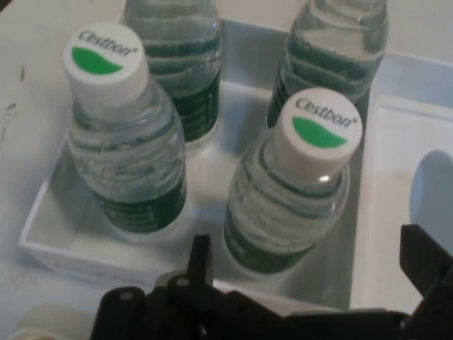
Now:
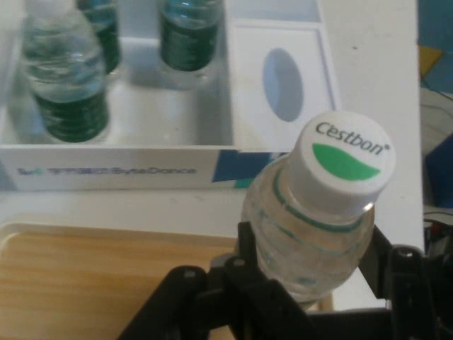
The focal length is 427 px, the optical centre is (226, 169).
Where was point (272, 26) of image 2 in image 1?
[439, 115]
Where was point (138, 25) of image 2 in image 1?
[249, 73]
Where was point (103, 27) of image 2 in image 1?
[199, 91]
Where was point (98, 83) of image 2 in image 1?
[172, 182]
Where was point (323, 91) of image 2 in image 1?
out of view
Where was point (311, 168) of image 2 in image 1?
moved
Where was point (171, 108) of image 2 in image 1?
hidden
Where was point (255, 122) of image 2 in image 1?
[387, 271]
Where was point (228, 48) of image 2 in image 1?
[368, 142]
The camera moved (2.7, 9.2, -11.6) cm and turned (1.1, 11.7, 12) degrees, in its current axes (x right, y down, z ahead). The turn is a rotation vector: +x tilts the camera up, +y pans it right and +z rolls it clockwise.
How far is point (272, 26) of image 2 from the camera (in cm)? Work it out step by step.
In image 1: (439, 115)
Lens distortion: small
With the camera's turn undone = (439, 115) rotated by (-1.1, -11.7, -12) degrees = (326, 96)
Parallax in y = 96 - 26 = 70 px
Pixels from centre = 96 - 169 = -73 px
Depth = (focal length · move down - pixels from centre · move ahead) / parallax = (427 · 9.2 - (-73) · (-11.6)) / 70 = (3928.4 - 846.8) / 70 = 3081.6 / 70 = 44.0 cm
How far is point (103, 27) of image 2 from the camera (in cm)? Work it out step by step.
In image 1: (199, 91)
Lens distortion: small
With the camera's turn undone = (199, 91) rotated by (-1.1, -11.7, -12) degrees = (94, 113)
Parallax in y = 113 - 27 = 86 px
Pixels from centre = 113 - 169 = -56 px
Depth = (focal length · move down - pixels from centre · move ahead) / parallax = (427 · 9.2 - (-56) · (-11.6)) / 86 = (3928.4 - 649.6) / 86 = 3278.8 / 86 = 38.1 cm
